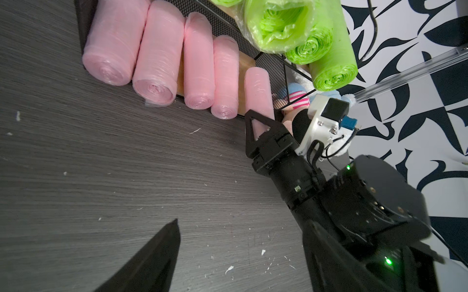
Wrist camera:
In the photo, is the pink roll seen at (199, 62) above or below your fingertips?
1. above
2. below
1
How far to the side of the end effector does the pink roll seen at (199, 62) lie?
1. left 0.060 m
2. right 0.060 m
1
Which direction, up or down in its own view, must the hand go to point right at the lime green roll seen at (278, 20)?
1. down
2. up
2
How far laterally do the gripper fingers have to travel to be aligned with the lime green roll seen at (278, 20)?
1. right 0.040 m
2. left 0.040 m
1
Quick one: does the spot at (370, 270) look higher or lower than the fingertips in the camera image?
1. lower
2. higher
1
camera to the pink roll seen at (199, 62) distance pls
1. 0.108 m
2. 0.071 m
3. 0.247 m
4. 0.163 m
3
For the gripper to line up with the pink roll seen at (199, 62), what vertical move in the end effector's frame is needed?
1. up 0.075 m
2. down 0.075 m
1
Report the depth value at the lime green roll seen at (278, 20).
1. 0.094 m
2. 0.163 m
2
